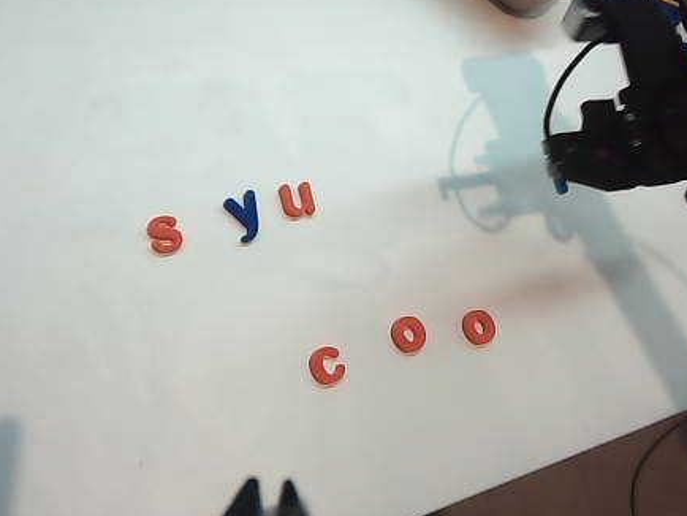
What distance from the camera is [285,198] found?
49.5cm

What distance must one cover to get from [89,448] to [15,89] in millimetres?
227

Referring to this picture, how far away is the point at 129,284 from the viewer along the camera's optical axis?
1.455ft

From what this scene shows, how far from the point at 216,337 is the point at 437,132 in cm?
23.9

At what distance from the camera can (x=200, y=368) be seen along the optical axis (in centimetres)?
44.6

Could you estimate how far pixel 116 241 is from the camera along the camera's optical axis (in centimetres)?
44.8

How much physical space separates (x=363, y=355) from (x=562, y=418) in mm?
159

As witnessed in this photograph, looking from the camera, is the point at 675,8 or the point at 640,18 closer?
the point at 640,18

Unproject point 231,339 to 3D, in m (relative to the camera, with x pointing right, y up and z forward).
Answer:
(-0.071, -0.051, 0.457)

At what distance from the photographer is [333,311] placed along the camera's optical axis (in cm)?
48.8

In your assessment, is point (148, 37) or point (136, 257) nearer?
point (136, 257)

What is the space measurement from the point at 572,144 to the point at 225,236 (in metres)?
0.229

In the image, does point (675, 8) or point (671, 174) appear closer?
point (671, 174)

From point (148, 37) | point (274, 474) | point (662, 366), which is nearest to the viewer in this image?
point (274, 474)

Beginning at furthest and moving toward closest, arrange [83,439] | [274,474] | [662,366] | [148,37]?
[662,366] → [148,37] → [274,474] → [83,439]

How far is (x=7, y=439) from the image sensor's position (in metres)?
0.399

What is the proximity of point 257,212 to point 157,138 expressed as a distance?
8.3 cm

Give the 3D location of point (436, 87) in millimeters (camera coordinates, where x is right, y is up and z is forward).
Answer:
(74, 137, 571)

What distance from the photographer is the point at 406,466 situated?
0.476 m

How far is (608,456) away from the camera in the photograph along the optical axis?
1.351 meters

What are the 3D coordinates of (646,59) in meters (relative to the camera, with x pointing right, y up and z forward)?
(0.185, 0.122, 0.437)

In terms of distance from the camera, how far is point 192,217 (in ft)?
1.541

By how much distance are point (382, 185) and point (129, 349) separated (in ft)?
0.697
